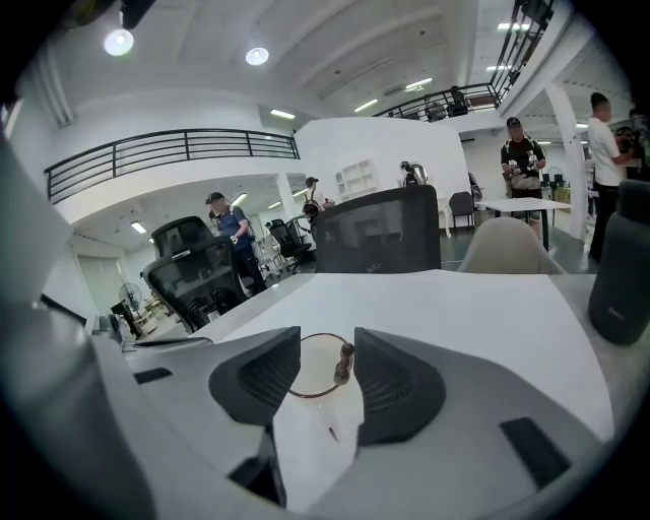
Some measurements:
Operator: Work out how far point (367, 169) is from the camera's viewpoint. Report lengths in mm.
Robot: roughly 3040 millimetres
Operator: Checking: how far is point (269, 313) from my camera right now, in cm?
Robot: roughly 42.6 centimetres
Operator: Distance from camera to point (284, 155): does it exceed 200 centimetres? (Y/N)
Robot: Y
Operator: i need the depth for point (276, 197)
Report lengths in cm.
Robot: roughly 440.9 centimetres
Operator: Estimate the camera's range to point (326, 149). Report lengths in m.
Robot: roughly 3.357 metres
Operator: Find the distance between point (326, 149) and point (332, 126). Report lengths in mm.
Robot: roughly 604 millimetres
